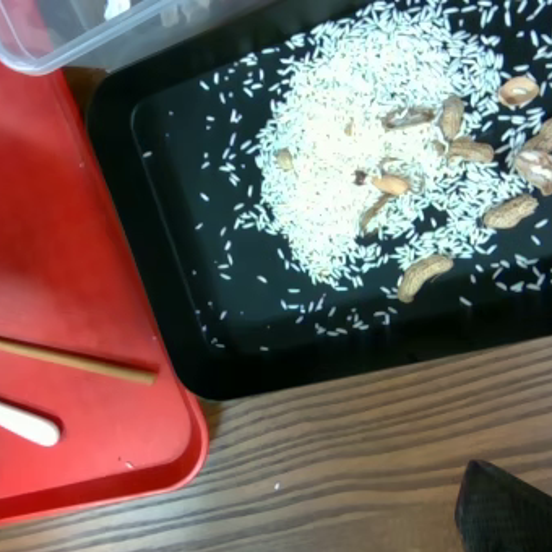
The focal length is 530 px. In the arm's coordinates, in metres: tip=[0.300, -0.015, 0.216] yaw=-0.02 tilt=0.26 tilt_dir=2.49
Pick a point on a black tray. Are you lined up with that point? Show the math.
Black tray: pixel (150, 107)
Spot straight below the gripper: (289, 250)
Offset right in the picture ≈ -0.083 m
Offset up in the picture ≈ 0.079 m
Picture right, in the arm's axes = (cos(yaw), sin(yaw)) = (cos(-0.02), sin(-0.02)) = (1.000, -0.020)
Picture up, in the arm's axes = (-sin(yaw), cos(yaw)) = (0.020, 1.000)
Move = offset right × picture right + offset up × picture up = -0.083 × (1.000, -0.020) + 0.079 × (0.020, 1.000) = (-0.081, 0.081) m
Goal = tip + move = (0.300, -0.015) + (-0.081, 0.081) = (0.219, 0.066) m
Length of the move = √((-0.081)² + 0.081²) = 0.115 m
Lined up (within 0.02 m)? 0.115 ≥ 0.02, so no
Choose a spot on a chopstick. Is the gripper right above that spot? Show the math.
Chopstick: pixel (77, 362)
Spot straight below the gripper: (289, 250)
Offset right in the picture ≈ -0.140 m
Offset up in the picture ≈ -0.085 m
Picture right, in the arm's axes = (cos(yaw), sin(yaw)) = (cos(-0.02), sin(-0.02)) = (1.000, -0.020)
Picture up, in the arm's axes = (-sin(yaw), cos(yaw)) = (0.020, 1.000)
Move = offset right × picture right + offset up × picture up = -0.140 × (1.000, -0.020) + (-0.085) × (0.020, 1.000) = (-0.142, -0.082) m
Goal = tip + move = (0.300, -0.015) + (-0.142, -0.082) = (0.158, -0.097) m
Length of the move = √((-0.142)² + (-0.082)²) = 0.164 m
Lined up (within 0.02 m)? 0.164 ≥ 0.02, so no
